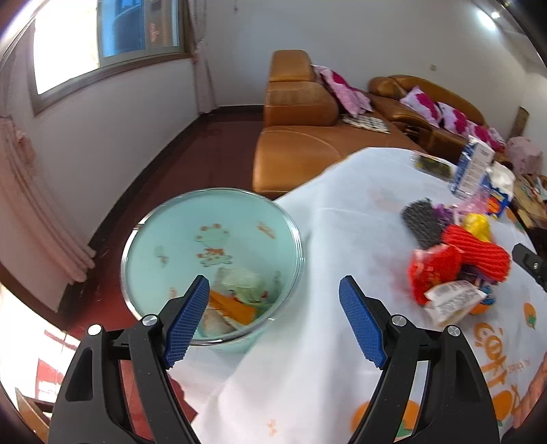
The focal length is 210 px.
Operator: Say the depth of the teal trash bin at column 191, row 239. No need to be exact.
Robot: 34cm.
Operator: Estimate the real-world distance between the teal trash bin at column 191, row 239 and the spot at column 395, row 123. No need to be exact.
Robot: 192cm.
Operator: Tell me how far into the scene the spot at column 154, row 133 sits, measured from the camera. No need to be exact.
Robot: 137cm.
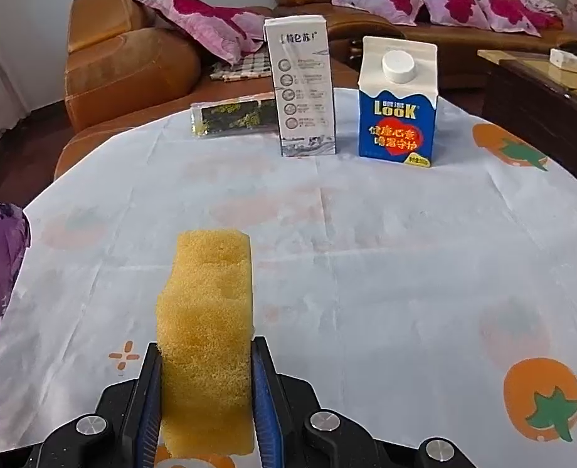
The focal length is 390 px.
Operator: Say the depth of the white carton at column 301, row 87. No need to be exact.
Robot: 33cm.
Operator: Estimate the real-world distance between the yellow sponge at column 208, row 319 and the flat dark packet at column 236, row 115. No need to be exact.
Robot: 33cm.
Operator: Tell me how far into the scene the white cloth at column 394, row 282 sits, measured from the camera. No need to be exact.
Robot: 24cm.
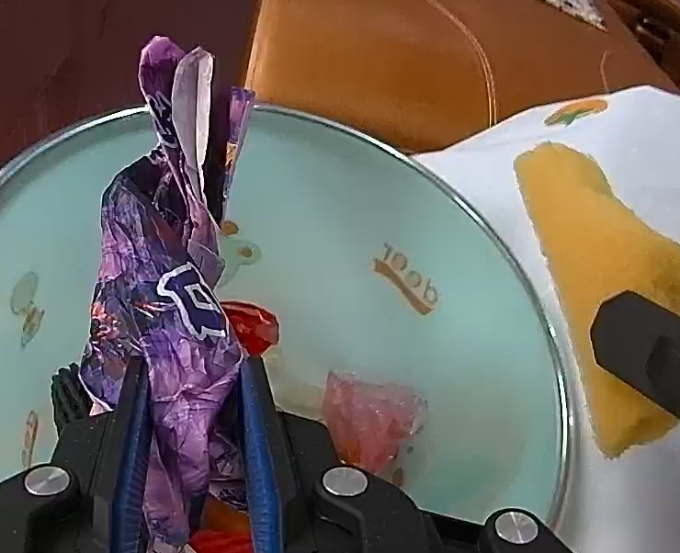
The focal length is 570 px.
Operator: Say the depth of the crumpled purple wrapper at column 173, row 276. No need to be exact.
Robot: 12cm.
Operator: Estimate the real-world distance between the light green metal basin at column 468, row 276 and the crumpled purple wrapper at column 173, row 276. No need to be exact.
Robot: 15cm.
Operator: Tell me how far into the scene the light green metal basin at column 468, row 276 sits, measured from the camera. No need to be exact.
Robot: 24cm.
